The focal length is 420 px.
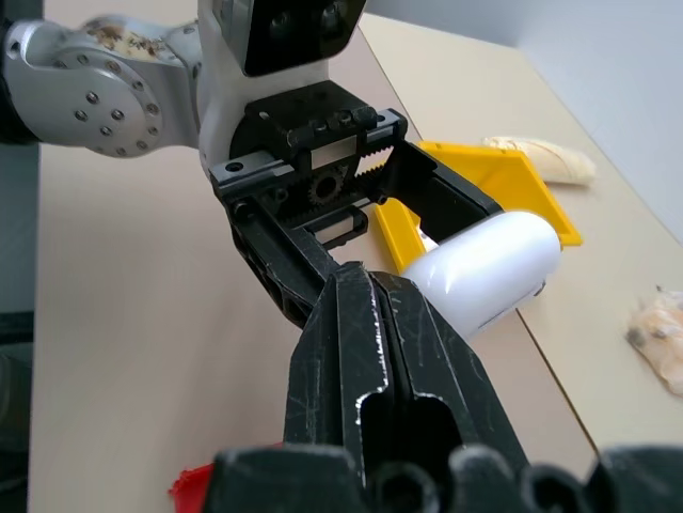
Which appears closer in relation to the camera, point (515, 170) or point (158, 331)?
point (158, 331)

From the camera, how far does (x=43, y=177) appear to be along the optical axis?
11.82 inches

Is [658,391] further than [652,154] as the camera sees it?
No

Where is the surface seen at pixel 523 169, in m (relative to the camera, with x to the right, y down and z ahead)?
(0.189, -0.087, 0.429)

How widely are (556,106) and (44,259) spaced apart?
76.7 centimetres

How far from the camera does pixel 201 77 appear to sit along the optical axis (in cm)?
15.3

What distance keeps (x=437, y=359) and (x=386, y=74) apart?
0.559m

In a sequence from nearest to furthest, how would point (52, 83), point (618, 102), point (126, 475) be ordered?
point (52, 83) → point (126, 475) → point (618, 102)

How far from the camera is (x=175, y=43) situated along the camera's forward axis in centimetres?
19.1

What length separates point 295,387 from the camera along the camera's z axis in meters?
0.063

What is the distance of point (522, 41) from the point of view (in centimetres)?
78.4

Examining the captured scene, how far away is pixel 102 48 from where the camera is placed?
18.3cm

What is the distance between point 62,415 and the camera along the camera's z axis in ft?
0.745

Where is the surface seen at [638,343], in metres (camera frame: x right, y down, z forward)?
(0.310, 0.090, 0.434)

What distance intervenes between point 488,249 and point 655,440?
1.301 ft

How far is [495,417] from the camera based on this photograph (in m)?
0.060

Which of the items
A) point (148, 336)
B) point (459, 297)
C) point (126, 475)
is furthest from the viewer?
point (148, 336)

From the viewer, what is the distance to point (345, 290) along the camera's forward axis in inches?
3.02

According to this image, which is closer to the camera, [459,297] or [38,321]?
[459,297]

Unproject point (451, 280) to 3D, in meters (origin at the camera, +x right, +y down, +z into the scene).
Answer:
(0.028, 0.006, 0.105)

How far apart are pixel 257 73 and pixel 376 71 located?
1.543ft

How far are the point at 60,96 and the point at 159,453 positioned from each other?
0.618 ft

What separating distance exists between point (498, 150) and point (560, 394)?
235 millimetres
